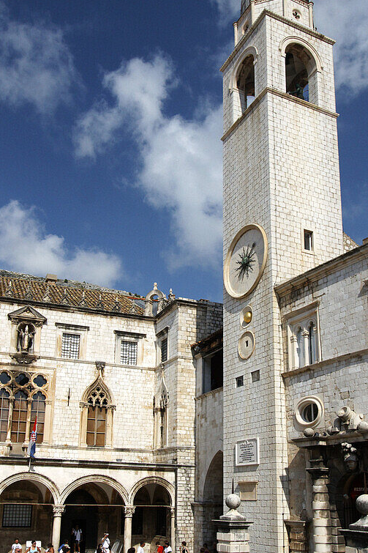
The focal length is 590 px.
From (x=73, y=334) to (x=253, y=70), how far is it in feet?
53.6

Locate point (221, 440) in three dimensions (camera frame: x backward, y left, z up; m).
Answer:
(-25.73, -1.63, -7.19)

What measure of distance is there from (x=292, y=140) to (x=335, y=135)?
2.72m

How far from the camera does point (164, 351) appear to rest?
1292 inches

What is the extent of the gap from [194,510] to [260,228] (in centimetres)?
1401

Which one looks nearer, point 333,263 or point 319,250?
point 333,263

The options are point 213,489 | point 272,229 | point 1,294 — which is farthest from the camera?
point 1,294

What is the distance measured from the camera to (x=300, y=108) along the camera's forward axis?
25.1 meters

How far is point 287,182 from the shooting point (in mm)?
23575

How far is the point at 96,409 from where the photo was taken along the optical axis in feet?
103

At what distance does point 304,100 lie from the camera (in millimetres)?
25493

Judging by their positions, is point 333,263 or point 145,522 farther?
point 145,522

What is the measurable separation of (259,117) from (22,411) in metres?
18.3

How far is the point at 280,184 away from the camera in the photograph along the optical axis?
76.7ft

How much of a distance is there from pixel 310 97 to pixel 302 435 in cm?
1498

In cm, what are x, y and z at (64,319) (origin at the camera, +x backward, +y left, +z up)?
(-3214, 653, -237)

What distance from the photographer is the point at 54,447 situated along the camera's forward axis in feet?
96.9

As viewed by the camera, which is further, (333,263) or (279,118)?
(279,118)

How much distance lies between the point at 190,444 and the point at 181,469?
1308mm

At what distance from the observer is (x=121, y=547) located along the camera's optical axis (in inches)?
1166

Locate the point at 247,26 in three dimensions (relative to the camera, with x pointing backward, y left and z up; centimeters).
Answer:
(-2791, -293, 1156)

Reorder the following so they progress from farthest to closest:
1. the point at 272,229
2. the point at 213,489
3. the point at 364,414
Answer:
the point at 213,489 → the point at 272,229 → the point at 364,414

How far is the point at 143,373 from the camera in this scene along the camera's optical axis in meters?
33.0
